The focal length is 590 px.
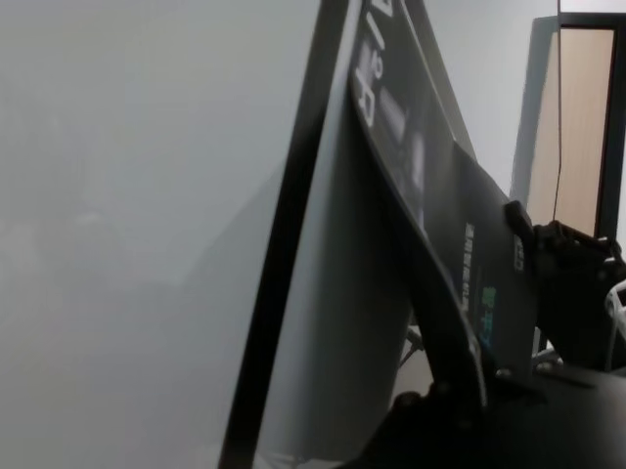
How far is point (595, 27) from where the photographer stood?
1.73m

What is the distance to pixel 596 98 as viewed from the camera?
1702mm

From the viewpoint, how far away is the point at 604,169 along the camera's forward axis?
1.68 meters

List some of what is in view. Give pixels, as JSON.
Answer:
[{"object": "worktop", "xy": [126, 194]}, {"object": "poster", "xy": [430, 226]}]

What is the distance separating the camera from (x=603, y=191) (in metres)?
1.67

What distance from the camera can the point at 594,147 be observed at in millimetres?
1685
